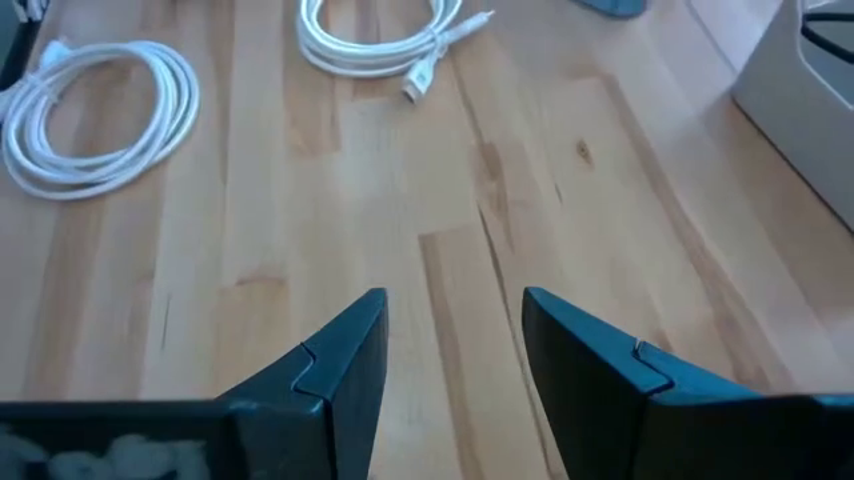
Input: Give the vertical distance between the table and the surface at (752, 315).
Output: About 0.0 cm
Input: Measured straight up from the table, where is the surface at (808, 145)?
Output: About 2.3 cm
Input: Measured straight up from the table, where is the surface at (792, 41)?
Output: About 6.1 cm
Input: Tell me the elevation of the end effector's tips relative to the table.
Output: About 14.6 cm
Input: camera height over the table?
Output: About 25.2 cm
